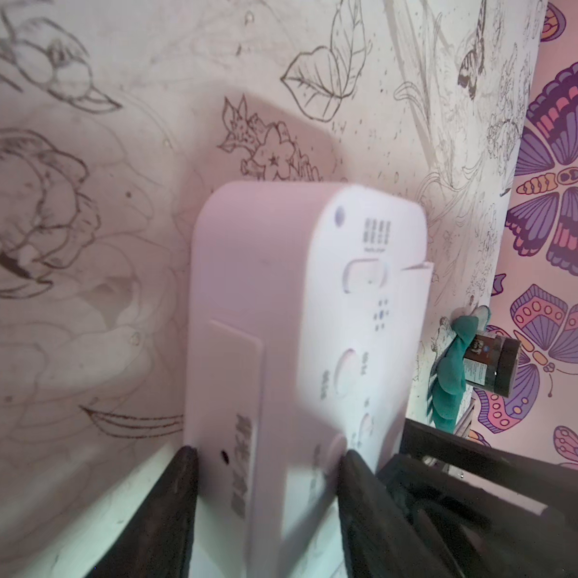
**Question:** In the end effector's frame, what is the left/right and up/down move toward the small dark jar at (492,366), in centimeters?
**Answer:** Right 26.9 cm / down 17.1 cm.

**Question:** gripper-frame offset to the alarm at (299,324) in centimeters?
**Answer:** Right 0.6 cm / up 5.0 cm / back 0.4 cm.

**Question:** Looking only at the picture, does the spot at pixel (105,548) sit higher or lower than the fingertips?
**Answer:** Lower.

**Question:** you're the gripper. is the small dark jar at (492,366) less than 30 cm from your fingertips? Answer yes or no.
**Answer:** No.

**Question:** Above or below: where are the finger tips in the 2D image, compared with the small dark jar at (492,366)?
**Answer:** Below.

